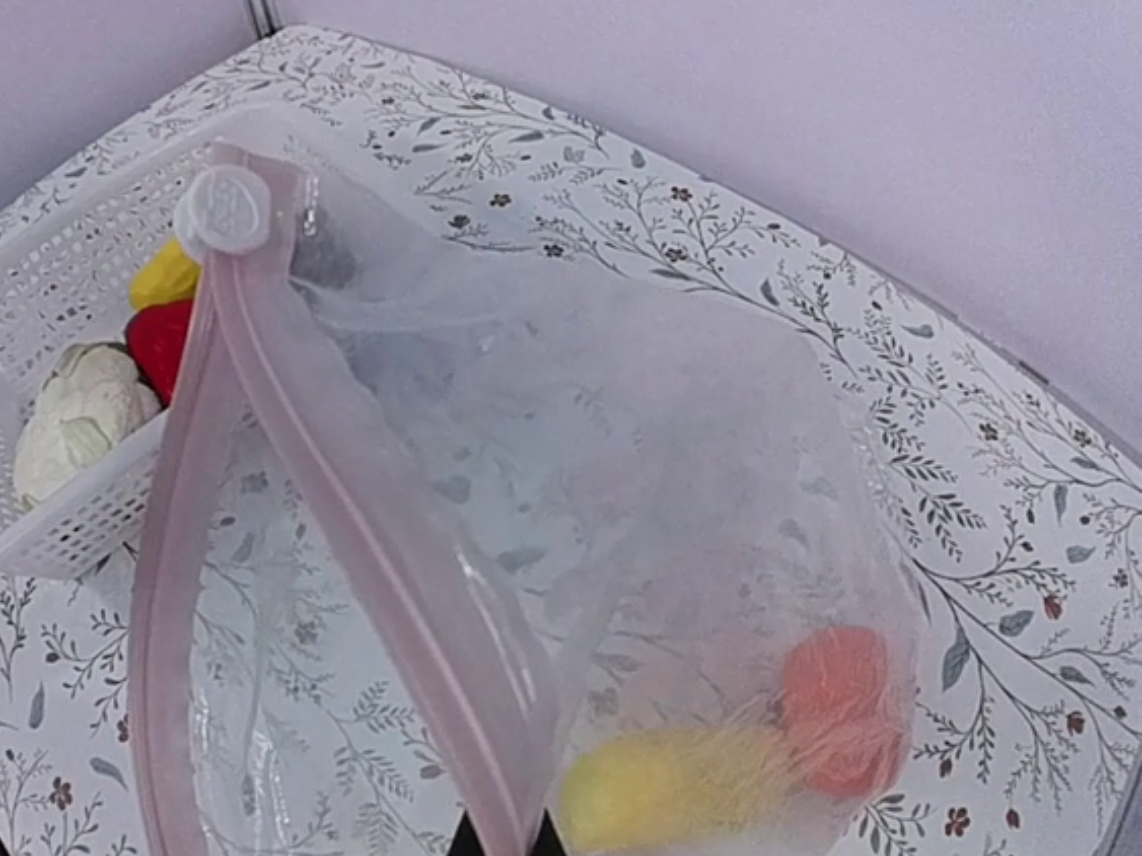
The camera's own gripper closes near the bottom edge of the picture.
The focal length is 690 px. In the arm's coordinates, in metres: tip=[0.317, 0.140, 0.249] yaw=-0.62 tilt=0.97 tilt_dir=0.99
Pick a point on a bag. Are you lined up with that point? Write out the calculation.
Bag: pixel (514, 540)
Going straight down, the gripper lands at: (534, 826)
Gap right in the image ≈ -0.006 m
Gap up in the image ≈ 0.151 m
Image right, in the arm's axes = (cos(yaw), sin(yaw)) = (cos(-0.62), sin(-0.62)) = (0.814, -0.581)
Image up, in the arm's axes = (-sin(yaw), cos(yaw)) = (0.581, 0.814)
Move = gap right · image right + gap up · image up = -0.006 · (0.814, -0.581) + 0.151 · (0.581, 0.814) = (0.083, 0.126) m
New position = tip + move = (0.317, 0.140) + (0.083, 0.126) = (0.400, 0.266) m
Length of the move = √(0.083² + 0.126²) = 0.151 m
Lined up (within 0.02 m)? 0.151 ≥ 0.02, so no
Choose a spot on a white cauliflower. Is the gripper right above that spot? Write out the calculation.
White cauliflower: pixel (94, 398)
Going straight down, the gripper lands at: (534, 826)
Gap right in the image ≈ -0.235 m
Gap up in the image ≈ 0.209 m
Image right, in the arm's axes = (cos(yaw), sin(yaw)) = (cos(-0.62), sin(-0.62)) = (0.814, -0.581)
Image up, in the arm's axes = (-sin(yaw), cos(yaw)) = (0.581, 0.814)
Move = gap right · image right + gap up · image up = -0.235 · (0.814, -0.581) + 0.209 · (0.581, 0.814) = (-0.070, 0.307) m
New position = tip + move = (0.317, 0.140) + (-0.070, 0.307) = (0.247, 0.447) m
Length of the move = √((-0.070)² + 0.307²) = 0.315 m
Lined up (within 0.02 m)? 0.315 ≥ 0.02, so no
